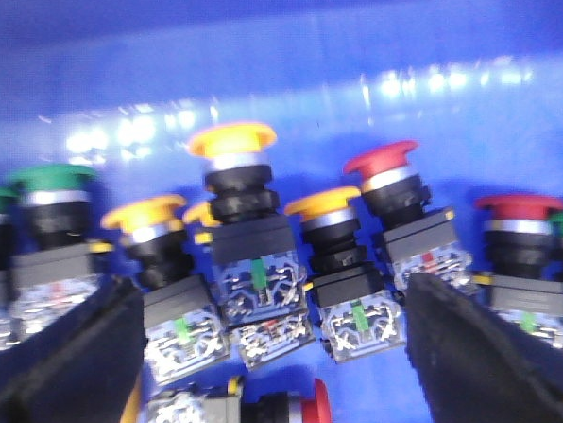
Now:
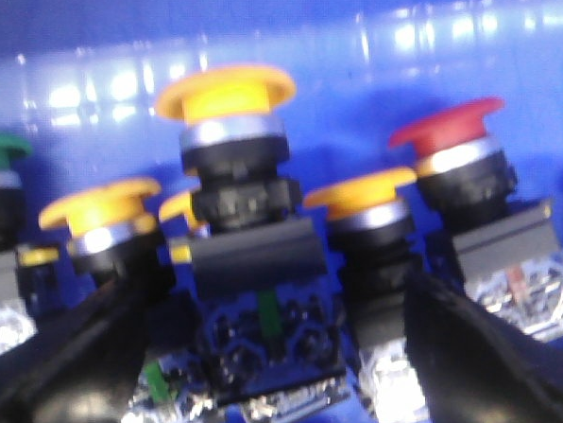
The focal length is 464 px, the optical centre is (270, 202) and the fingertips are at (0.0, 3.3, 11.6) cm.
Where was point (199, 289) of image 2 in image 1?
[215, 258]
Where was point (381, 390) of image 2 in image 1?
[337, 336]
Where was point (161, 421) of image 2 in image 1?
[184, 358]
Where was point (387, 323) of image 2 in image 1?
[340, 290]
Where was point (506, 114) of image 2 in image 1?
[427, 151]
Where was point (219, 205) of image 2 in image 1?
[227, 208]
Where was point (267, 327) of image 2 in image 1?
[257, 282]
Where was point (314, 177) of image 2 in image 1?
[294, 192]
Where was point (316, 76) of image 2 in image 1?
[294, 125]
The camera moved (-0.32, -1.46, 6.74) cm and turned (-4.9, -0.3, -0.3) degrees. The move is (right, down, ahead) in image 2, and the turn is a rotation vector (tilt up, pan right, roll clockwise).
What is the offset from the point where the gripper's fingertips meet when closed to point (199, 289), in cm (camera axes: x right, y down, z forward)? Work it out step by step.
In image 1: (215, 258)
Lens distortion: small
With the camera's turn undone = (215, 258) rotated by (4.9, 0.3, 0.3) degrees = (218, 218)
Parallax in y = 218 − 289 = -71 px
Pixels from centre = 218 − 202 = 16 px
Depth = (focal length × move down − pixels from centre × move ahead) / parallax = (464 × (-1.46) − 16 × 6.74) / (-71) = (-677.44 − 107.84) / (-71) = -785.28 / (-71) = 11.1 cm
Right of the camera = (x − centre x) × depth / focal length = (199 − 270) × 11.1 / 464 = -1.7 cm
Down from the camera = (y − centre y) × depth / focal length = (289 − 202) × 11.1 / 464 = 2.1 cm
From the fingertips = (right, down, depth) − fingertips = (-1.7, 2.1, 11.1) − (0.0, 3.3, 11.6) = (-1.7, -1.2, -0.5) cm
Between the fingers? maybe
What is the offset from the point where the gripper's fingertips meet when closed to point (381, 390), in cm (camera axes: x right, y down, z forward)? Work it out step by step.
In image 1: (337, 336)
Lens distortion: small
With the camera's turn undone = (337, 336) rotated by (4.9, 0.3, 0.3) degrees = (337, 294)
Parallax in y = 294 − 390 = -96 px
Pixels from centre = 294 − 202 = 92 px
Depth = (focal length × move down − pixels from centre × move ahead) / parallax = (464 × (-1.46) − 92 × 6.74) / (-96) = (-677.44 − 620.08) / (-96) = -1297.52 / (-96) = 13.5 cm
Right of the camera = (x − centre x) × depth / focal length = (381 − 270) × 13.5 / 464 = 3.2 cm
Down from the camera = (y − centre y) × depth / focal length = (390 − 202) × 13.5 / 464 = 5.5 cm
From the fingertips = (right, down, depth) − fingertips = (3.2, 5.5, 13.5) − (0.0, 3.3, 11.6) = (3.2, 2.2, 1.9) cm
Between the fingers? no
